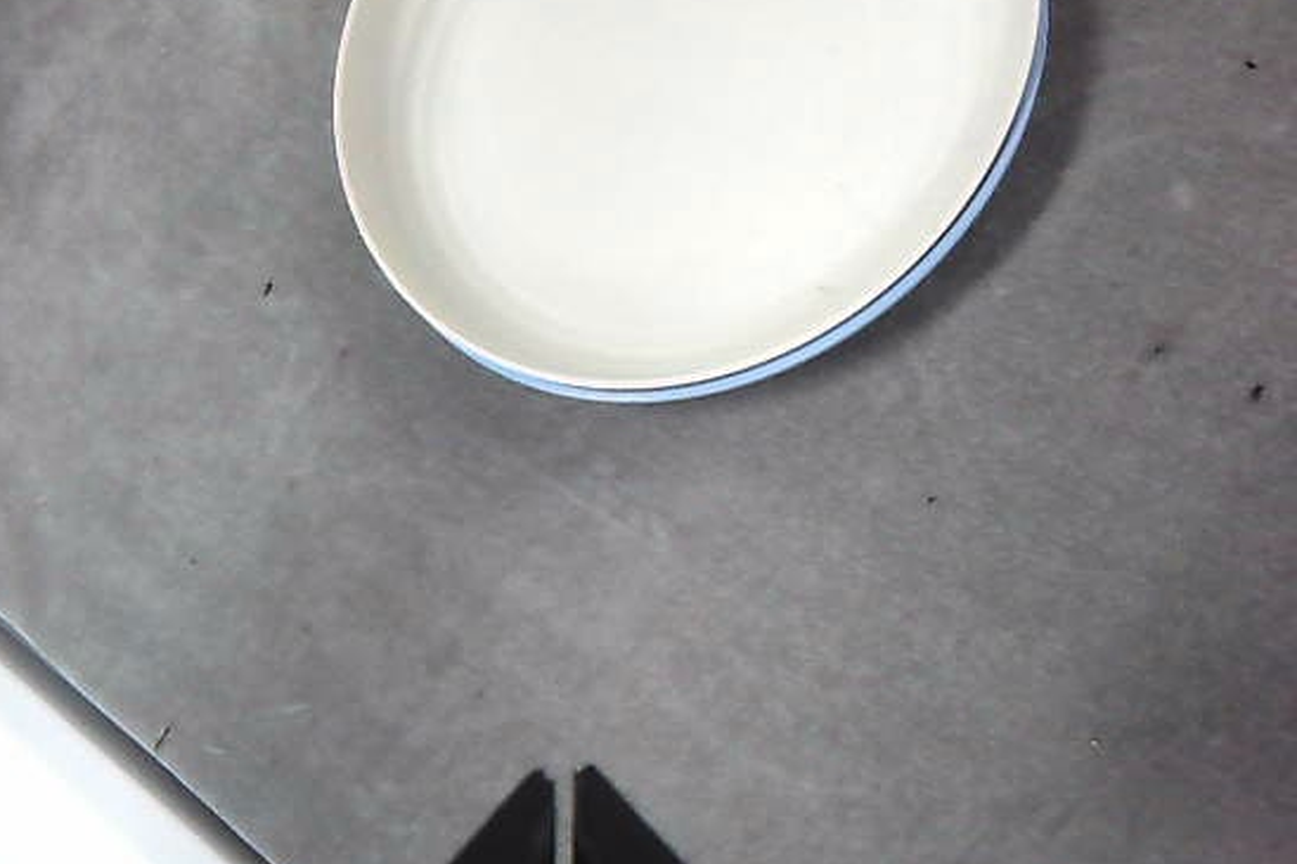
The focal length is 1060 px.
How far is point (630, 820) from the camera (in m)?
0.107
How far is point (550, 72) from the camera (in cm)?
34.7
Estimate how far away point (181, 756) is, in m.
0.349
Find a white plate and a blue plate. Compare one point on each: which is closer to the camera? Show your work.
White plate: pixel (694, 162), depth: about 32.2 cm
Blue plate: pixel (966, 221), depth: about 26.7 cm
Comparison: 26.7 < 32.2
Closer to the camera: blue plate
